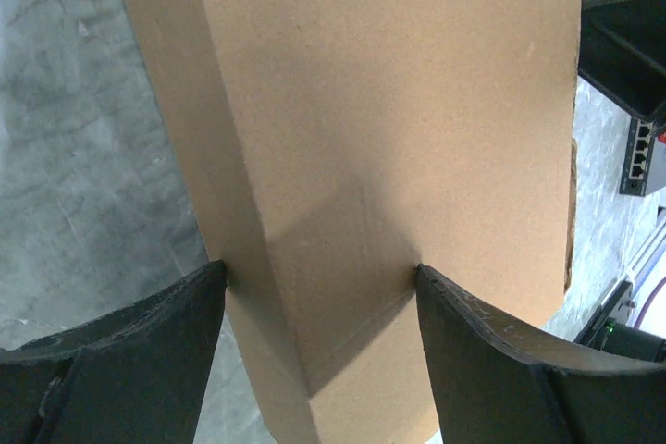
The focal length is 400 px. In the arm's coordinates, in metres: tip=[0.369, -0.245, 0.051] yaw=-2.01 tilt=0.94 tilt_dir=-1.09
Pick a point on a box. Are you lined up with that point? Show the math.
Box: at (369, 116)
Spot straight below the gripper: (321, 271)
Offset right in the picture ≈ -0.001 m
Offset up in the picture ≈ 0.055 m
Picture right, in the arm's axes = (cos(yaw), sin(yaw)) = (cos(-2.01), sin(-2.01)) = (-0.425, -0.905)
Picture up, in the arm's axes = (-sin(yaw), cos(yaw)) = (0.905, -0.425)
Move = offset right × picture right + offset up × picture up = -0.001 × (-0.425, -0.905) + 0.055 × (0.905, -0.425) = (0.050, -0.022) m
Target = tip + move = (0.369, -0.245) + (0.050, -0.022) = (0.419, -0.267) m
Length of the move = √(0.050² + (-0.022)²) = 0.055 m
Lined up (within 0.02 m)? 0.055 ≥ 0.02, so no
